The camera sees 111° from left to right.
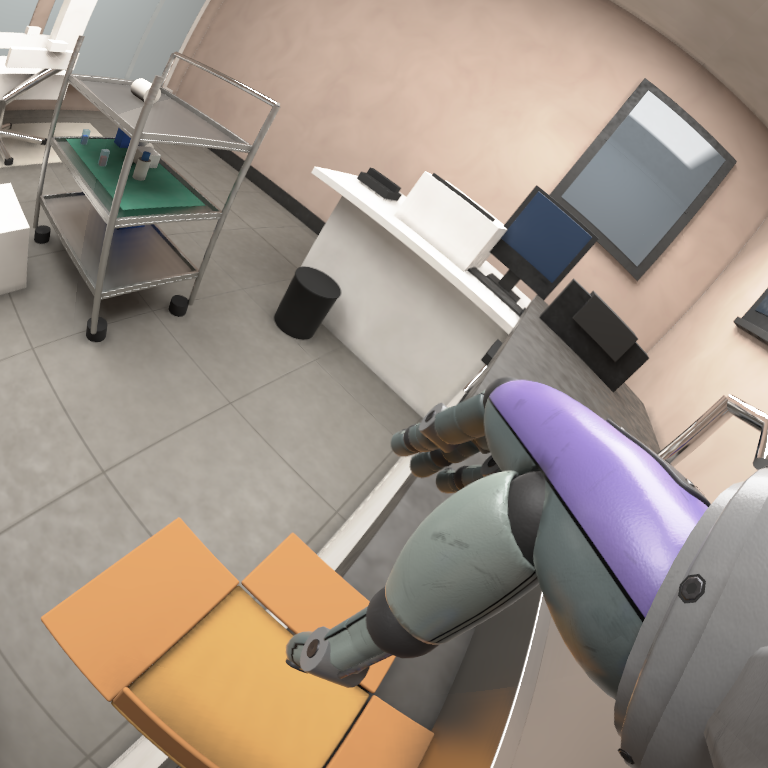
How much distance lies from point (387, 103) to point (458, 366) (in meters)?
2.186

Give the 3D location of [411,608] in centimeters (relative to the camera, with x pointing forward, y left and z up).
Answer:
(8.2, -0.6, -5.2)

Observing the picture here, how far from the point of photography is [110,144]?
128.5cm

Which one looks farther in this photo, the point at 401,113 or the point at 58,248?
the point at 401,113

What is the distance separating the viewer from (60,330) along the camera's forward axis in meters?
1.200

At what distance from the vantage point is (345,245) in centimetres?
204.9

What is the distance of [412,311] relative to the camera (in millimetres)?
2014

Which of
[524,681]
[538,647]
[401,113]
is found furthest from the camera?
[401,113]

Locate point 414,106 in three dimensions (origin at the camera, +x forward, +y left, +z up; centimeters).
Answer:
(248.5, -23.0, 208.8)

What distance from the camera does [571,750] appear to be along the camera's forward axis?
10.95 inches

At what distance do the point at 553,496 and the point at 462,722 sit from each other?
300mm

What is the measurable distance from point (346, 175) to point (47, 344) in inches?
67.99

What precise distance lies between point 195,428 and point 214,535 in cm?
41.6

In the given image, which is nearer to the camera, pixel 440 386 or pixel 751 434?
pixel 751 434

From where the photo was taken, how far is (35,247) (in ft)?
4.375

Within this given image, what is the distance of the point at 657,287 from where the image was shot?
7.242 feet

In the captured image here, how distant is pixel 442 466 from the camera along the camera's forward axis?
0.647 feet

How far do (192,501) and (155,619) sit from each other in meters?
1.066

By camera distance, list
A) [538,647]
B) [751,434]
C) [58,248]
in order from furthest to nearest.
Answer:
[58,248]
[751,434]
[538,647]

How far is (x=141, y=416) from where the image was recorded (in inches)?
48.16

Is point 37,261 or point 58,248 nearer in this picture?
point 37,261

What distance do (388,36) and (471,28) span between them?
67.8cm

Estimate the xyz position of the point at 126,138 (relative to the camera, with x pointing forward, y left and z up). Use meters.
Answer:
(1.300, 1.172, 1.118)
